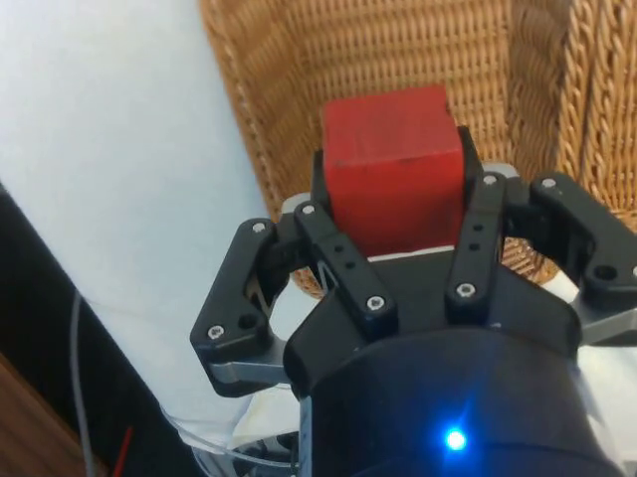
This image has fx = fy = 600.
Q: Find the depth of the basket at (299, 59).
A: 0.388 meters
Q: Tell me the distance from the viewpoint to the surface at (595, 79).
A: 0.321 meters
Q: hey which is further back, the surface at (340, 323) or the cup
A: Cup not visible
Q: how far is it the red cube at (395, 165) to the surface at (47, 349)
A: 1.016 meters
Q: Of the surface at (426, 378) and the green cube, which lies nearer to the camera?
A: Not in view
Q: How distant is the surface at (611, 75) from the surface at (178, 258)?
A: 0.381 meters
